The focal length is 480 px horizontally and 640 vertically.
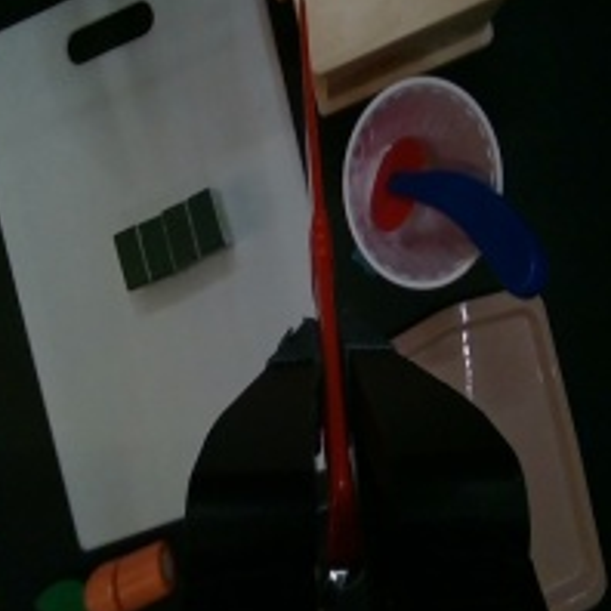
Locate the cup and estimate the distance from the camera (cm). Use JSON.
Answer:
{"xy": [452, 137], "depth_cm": 37.1}

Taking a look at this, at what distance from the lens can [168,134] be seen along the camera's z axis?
15.92 inches

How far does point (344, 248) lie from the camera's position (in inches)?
16.22

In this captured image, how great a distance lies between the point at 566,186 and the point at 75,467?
1.467 ft

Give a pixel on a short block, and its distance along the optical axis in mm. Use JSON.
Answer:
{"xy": [174, 248], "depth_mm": 366}

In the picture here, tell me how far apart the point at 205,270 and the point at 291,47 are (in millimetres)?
160

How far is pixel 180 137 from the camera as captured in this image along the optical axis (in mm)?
404

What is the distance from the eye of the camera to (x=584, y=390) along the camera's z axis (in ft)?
1.32

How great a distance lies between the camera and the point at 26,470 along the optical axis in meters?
0.41

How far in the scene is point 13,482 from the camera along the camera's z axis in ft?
1.36

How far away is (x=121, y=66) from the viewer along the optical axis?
0.41m

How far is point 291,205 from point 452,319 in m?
0.15

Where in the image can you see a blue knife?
(495, 229)

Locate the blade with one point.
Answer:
(319, 260)

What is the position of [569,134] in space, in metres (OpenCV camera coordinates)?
(0.223, -0.108, 0.402)

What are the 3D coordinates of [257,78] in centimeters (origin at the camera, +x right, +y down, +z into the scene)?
(-4.1, -14.4, 40.5)

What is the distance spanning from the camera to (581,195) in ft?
1.32

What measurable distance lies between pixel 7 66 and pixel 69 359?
20.0 cm
